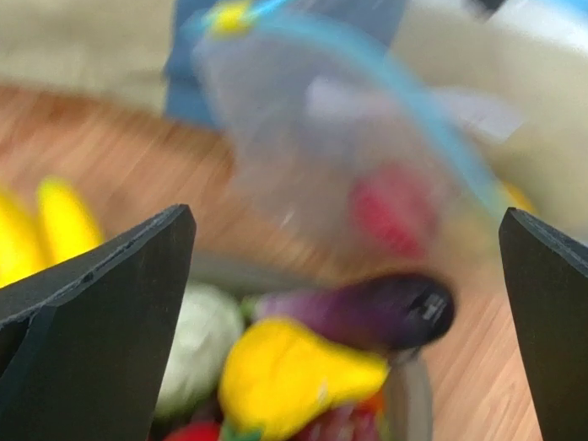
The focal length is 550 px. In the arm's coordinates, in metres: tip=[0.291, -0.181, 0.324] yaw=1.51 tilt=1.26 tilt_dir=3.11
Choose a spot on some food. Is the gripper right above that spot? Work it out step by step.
Food: at (294, 375)
Where the gripper would land: (366, 303)
Gap right in the picture ≈ -0.040 m
Gap up in the picture ≈ -0.038 m
Picture right, in the arm's axes = (cos(yaw), sin(yaw)) = (cos(1.51), sin(1.51)) = (0.061, 0.998)
Picture up, in the arm's axes = (-sin(yaw), cos(yaw)) = (-0.998, 0.061)
Move = gap right · picture right + gap up · picture up = -0.040 · (0.061, 0.998) + (-0.038) · (-0.998, 0.061) = (0.035, -0.042) m
New position = tip + move = (0.291, -0.181) + (0.035, -0.042) = (0.326, -0.223) m
Distance to move = √(0.035² + (-0.042)²) = 0.055 m
Lined up (within 0.02 m)? 0.055 ≥ 0.02, so no
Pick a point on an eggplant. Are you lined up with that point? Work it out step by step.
Eggplant: at (388, 312)
Where the gripper would land: (366, 303)
Gap right in the picture ≈ 0.011 m
Gap up in the picture ≈ -0.005 m
Picture right, in the arm's axes = (cos(yaw), sin(yaw)) = (cos(1.51), sin(1.51)) = (0.061, 0.998)
Picture up, in the arm's axes = (-sin(yaw), cos(yaw)) = (-0.998, 0.061)
Move = gap right · picture right + gap up · picture up = 0.011 · (0.061, 0.998) + (-0.005) · (-0.998, 0.061) = (0.006, 0.011) m
New position = tip + move = (0.291, -0.181) + (0.006, 0.011) = (0.297, -0.170) m
Distance to move = √(0.006² + 0.011²) = 0.013 m
Lined up (within 0.02 m)? 0.013 < 0.02, so yes
